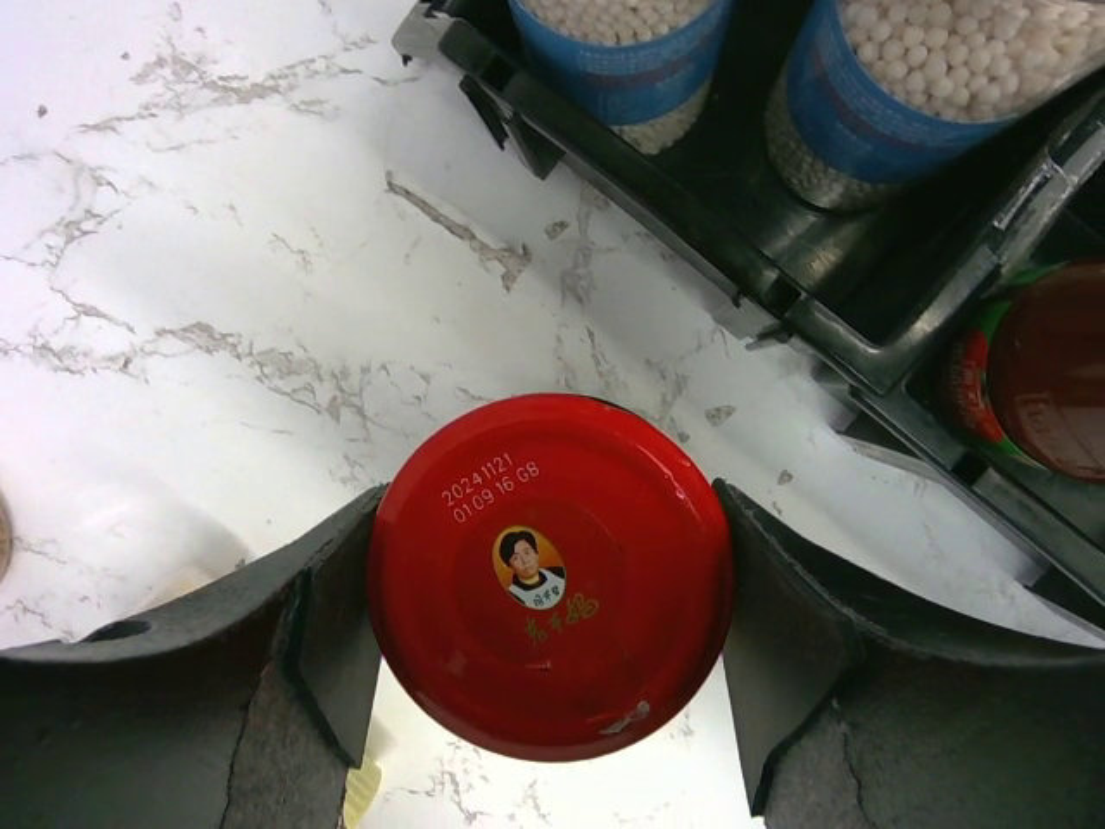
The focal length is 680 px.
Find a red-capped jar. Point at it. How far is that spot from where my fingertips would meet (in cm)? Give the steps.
Where the fingertips would meet: at (555, 502), depth ≈ 14.9 cm
Red-capped jar: at (1026, 367), depth ≈ 14.7 cm
Ahead = object depth − fingertip depth = 14.7 − 14.9 = -0.2 cm
Right of the fingertips ≈ 10.3 cm
Down from the fingertips ≈ -3.0 cm
Total distance = √(ahead² + right² + down²) = √((-0.2)² + 10.3² + (-3.0)²) = 10.7 cm
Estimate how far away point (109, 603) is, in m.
0.27
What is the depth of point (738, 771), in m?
0.26
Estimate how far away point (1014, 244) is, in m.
0.16
